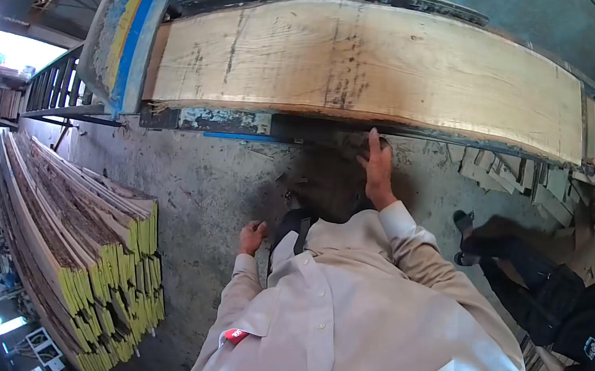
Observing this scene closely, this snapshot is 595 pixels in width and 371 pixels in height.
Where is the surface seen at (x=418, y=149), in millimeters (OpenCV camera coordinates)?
(714, -208, 1308)

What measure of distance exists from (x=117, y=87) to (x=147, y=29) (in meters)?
0.183

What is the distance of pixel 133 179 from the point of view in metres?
1.801

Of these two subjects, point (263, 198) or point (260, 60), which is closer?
point (260, 60)

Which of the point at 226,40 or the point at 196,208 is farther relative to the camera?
the point at 196,208

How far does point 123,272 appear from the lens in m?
1.275

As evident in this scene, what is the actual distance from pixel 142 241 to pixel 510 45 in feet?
7.291

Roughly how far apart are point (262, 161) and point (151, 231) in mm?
1058

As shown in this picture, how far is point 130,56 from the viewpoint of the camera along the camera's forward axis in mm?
495

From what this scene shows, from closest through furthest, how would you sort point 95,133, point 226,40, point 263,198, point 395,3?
1. point 395,3
2. point 226,40
3. point 263,198
4. point 95,133

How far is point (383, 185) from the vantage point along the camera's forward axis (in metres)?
0.477

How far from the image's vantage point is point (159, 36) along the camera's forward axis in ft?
2.015

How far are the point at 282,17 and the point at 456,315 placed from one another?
0.716m

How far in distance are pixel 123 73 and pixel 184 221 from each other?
1.419 meters

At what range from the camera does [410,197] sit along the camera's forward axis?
4.470ft

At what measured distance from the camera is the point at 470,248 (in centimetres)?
125.3

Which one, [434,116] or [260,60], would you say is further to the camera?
[260,60]

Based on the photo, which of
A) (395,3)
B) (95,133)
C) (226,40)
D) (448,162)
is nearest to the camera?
(395,3)

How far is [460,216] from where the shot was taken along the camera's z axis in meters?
1.302

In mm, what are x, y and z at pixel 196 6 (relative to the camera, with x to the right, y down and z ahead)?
(-348, -569, 580)

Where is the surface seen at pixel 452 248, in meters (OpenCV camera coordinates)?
(0.982, 0.427, 1.298)

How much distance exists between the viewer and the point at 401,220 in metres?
0.447

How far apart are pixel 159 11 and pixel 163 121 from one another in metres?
0.346
